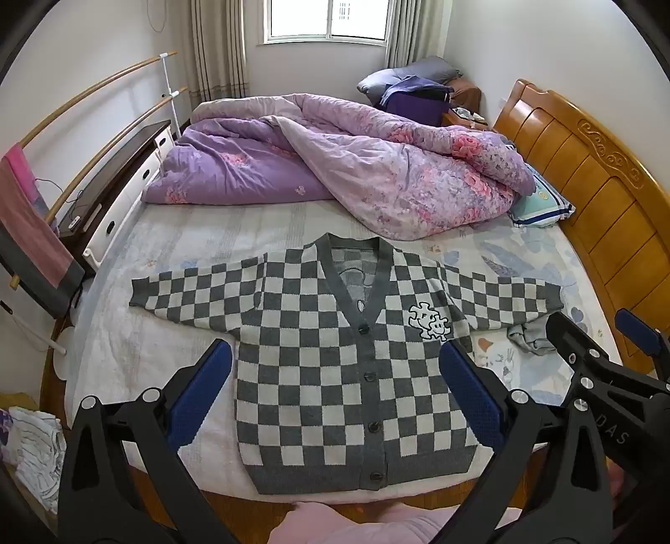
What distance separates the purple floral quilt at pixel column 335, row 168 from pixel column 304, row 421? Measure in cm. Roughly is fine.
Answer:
77
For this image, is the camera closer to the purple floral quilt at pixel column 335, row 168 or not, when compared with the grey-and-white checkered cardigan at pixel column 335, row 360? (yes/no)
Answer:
no
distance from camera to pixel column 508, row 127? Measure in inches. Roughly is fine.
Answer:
50
